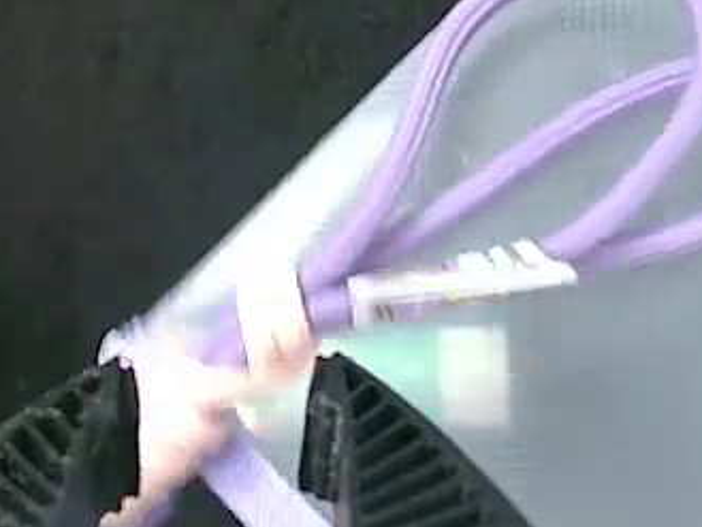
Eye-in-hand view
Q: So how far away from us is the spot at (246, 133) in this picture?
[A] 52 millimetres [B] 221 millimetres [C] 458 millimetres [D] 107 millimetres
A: B
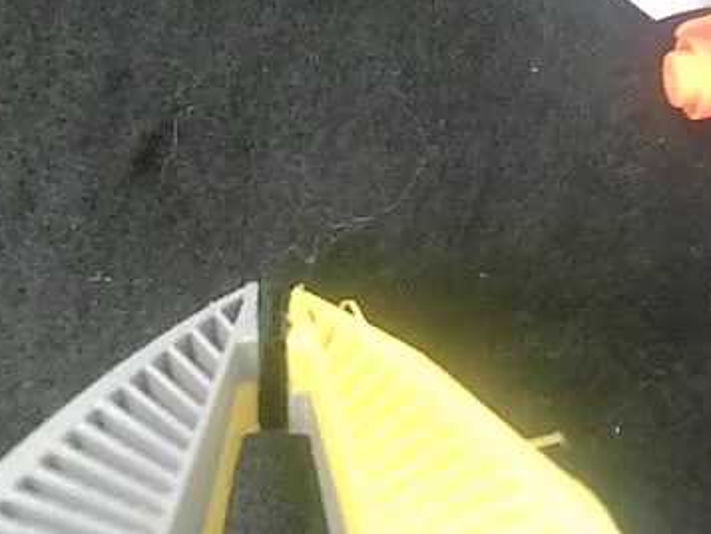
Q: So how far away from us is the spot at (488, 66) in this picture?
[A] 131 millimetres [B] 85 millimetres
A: A
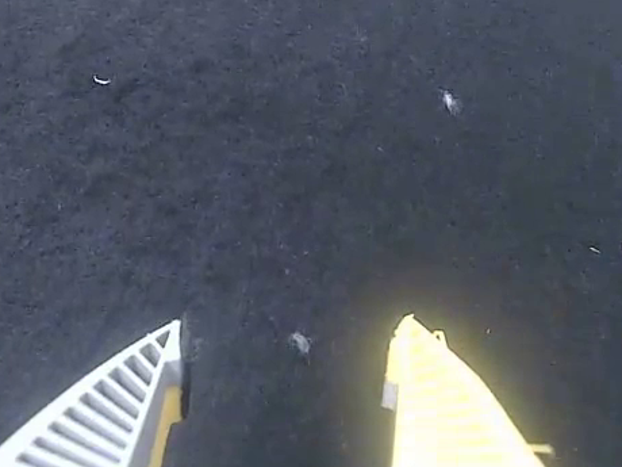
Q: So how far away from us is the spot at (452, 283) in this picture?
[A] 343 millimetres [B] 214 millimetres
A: B
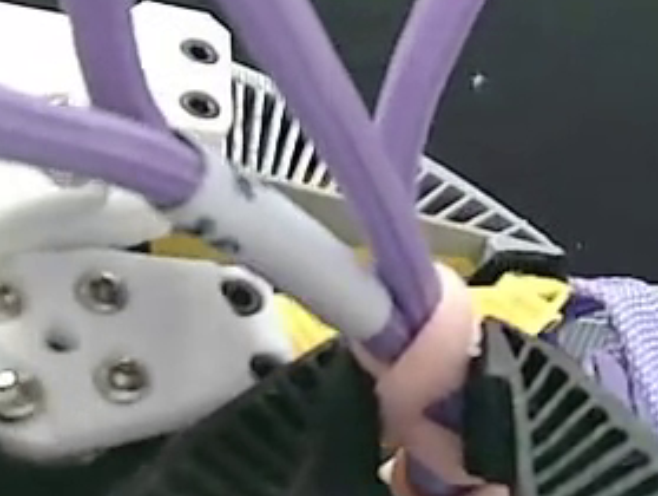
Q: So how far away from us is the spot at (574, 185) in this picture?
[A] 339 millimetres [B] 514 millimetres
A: A
